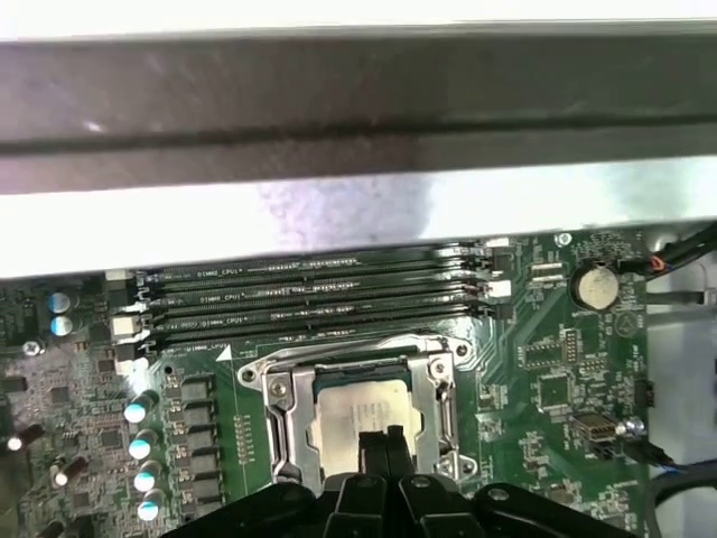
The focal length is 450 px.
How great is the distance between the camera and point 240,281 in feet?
0.60

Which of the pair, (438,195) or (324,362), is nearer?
(438,195)

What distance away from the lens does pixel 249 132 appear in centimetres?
3.7

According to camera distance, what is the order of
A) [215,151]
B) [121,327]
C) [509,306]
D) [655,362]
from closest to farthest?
[215,151]
[121,327]
[509,306]
[655,362]

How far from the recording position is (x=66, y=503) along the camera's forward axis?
0.18 meters

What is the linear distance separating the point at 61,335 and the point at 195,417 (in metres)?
0.06

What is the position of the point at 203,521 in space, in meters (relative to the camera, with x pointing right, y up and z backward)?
(-0.031, -0.050, -0.090)

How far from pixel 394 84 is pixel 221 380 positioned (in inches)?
6.74

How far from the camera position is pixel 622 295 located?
211 mm

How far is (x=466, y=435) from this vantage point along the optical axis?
0.20 m

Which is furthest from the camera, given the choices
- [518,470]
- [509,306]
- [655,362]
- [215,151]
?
[655,362]

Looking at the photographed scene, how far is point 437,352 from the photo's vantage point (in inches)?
7.69

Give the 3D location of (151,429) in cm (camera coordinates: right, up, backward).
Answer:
(-8.5, -6.5, -18.4)

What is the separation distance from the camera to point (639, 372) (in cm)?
21.6

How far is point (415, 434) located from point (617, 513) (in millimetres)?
120

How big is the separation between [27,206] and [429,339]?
173 mm

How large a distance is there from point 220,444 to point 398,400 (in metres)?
0.08

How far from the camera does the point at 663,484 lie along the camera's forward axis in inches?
7.90

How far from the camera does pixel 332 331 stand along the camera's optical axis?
19.1 cm

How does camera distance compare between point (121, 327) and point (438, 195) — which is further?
point (121, 327)

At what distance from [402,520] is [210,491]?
0.369 ft

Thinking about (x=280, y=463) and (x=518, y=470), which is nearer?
(x=280, y=463)

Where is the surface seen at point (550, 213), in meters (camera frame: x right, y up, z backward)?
(0.019, 0.006, -0.043)
